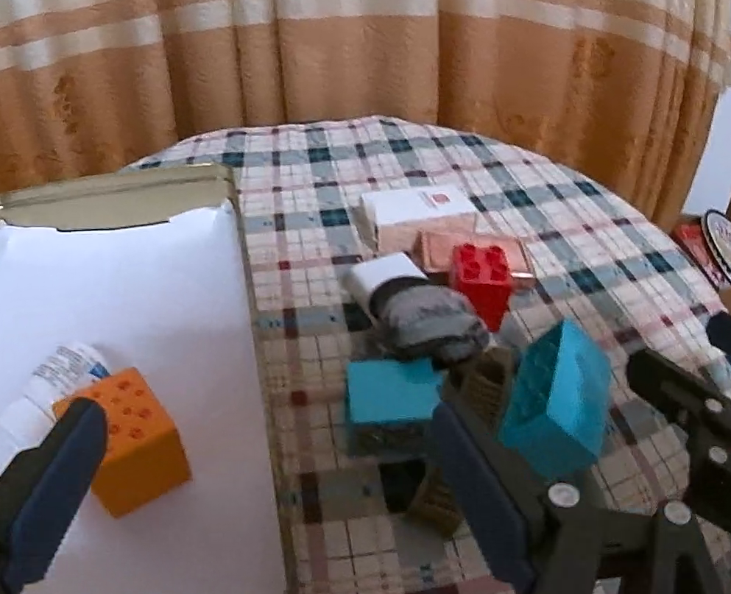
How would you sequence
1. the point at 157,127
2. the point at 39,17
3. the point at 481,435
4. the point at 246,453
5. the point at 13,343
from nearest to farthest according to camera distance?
the point at 481,435 → the point at 246,453 → the point at 13,343 → the point at 39,17 → the point at 157,127

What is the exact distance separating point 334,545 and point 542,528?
11.6cm

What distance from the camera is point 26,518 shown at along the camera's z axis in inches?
2.15

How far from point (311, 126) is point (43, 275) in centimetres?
31.0

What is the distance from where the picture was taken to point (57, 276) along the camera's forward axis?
247 mm

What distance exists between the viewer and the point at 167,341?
0.222 meters

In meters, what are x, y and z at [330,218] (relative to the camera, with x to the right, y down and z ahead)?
(-0.025, -0.059, 0.337)

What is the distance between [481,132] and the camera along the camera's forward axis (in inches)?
22.44

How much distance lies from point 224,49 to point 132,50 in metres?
0.109

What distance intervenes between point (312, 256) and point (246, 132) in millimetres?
213

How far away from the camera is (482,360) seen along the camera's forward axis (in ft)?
0.727

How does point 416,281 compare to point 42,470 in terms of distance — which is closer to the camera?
point 42,470

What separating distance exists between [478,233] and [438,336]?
13.1cm

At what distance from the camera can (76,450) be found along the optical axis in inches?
3.11

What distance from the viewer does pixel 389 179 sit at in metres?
0.384

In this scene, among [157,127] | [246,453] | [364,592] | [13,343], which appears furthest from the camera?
[157,127]

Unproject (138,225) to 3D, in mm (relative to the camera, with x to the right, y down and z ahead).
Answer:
(-167, -53, 300)

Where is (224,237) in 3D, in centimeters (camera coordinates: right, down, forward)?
(-9.5, -4.1, 29.3)

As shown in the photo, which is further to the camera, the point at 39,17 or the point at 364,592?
the point at 39,17

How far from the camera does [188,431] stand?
18.3 centimetres

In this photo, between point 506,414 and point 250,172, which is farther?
point 250,172

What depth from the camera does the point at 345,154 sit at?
41.5 centimetres

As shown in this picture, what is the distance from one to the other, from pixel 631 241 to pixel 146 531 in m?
0.377
